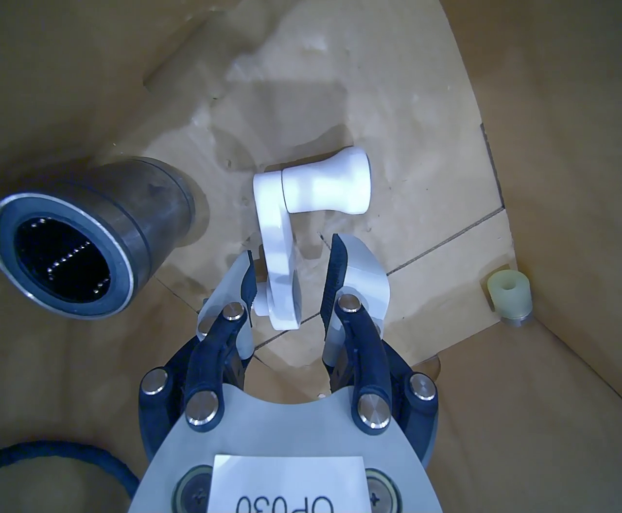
How far is the hollow bore near <93, 232> from me, looking through this camera? Roughly is fine. Spell it out. Eight centimetres
Between the hollow bore near <93, 232> and the white crank handle near <321, 187>, how far is it? Roughly is fine. Spell it out. Nine centimetres
distance from camera to the small yellowish cap near <509, 291>? Roughly is fine. Spell it out. Sixteen centimetres
